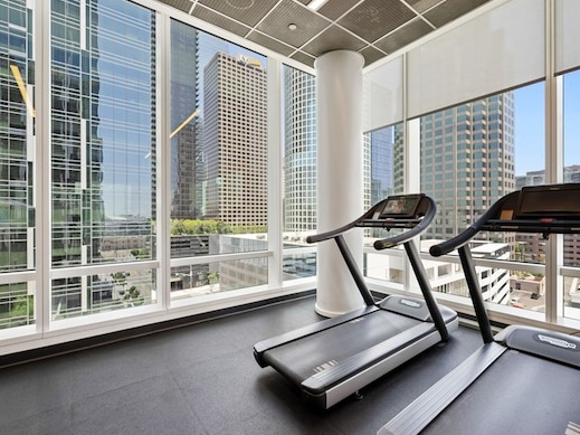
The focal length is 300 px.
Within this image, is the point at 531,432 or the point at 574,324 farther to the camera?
the point at 574,324

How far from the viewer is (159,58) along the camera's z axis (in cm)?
367

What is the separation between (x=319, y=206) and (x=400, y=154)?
1.52 m

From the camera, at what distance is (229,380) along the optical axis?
2.50 m

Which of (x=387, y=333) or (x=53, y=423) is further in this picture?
(x=387, y=333)

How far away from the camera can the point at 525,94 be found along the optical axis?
3.13 metres

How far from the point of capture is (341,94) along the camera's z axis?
384 centimetres

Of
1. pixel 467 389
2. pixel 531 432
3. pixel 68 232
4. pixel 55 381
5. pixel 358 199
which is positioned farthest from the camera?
pixel 358 199

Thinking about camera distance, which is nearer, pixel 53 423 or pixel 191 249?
pixel 53 423

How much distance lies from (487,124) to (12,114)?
16.7 feet

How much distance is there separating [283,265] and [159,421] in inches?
111

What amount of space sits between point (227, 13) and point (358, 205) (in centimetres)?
275

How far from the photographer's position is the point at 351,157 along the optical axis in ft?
12.7

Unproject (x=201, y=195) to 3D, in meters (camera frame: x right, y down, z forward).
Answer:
(-1.18, -0.30, 4.11)

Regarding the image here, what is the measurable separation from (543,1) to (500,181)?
5.98 ft

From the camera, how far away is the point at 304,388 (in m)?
2.03

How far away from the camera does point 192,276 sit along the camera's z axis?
3.99 meters

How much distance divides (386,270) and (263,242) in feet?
6.50

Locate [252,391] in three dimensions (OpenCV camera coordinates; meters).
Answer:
(-0.29, 1.36, 2.33)

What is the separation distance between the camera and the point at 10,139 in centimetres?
305

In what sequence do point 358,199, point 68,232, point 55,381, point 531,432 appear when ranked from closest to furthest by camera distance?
1. point 531,432
2. point 55,381
3. point 68,232
4. point 358,199

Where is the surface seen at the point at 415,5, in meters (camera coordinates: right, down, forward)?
(1.36, -2.29, 3.19)

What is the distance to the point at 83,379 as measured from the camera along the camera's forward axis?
2.57 m
